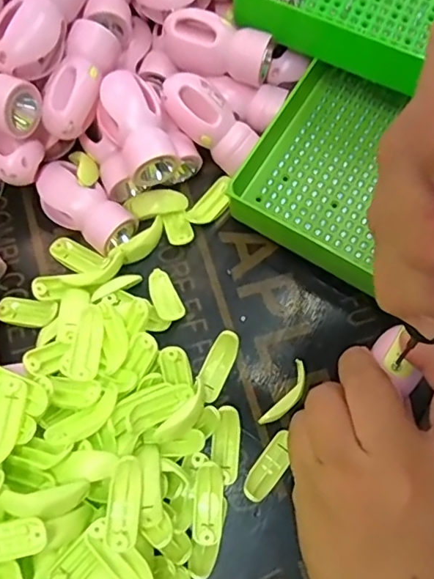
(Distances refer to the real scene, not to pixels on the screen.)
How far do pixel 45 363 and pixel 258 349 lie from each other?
4.72 inches

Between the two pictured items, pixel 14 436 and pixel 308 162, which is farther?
pixel 308 162

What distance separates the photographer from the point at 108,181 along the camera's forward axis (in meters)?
0.32

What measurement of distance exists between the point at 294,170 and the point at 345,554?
0.22m

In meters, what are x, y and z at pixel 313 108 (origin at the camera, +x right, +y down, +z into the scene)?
(0.063, -0.118, 0.343)

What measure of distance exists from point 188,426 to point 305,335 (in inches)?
3.44

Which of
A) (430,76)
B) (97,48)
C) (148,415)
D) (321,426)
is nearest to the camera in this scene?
(430,76)

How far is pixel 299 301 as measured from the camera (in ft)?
1.04

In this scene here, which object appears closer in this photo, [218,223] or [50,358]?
[50,358]

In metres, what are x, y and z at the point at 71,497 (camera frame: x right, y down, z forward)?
(-0.068, 0.098, 0.245)

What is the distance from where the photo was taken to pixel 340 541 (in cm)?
22.6

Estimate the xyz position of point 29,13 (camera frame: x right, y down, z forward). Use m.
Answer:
(-0.101, -0.149, 0.290)

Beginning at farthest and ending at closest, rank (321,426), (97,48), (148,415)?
1. (97,48)
2. (148,415)
3. (321,426)

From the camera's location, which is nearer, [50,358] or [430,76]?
[430,76]

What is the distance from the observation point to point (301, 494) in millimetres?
244

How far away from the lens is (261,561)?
0.28 metres

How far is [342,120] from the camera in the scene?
340 mm

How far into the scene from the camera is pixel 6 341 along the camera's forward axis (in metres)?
0.31

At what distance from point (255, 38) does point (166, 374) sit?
0.666 ft

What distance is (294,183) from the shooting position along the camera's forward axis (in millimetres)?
328

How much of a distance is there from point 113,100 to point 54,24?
5.0 centimetres

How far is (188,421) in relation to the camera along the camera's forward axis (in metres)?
0.29

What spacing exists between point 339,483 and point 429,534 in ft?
0.14
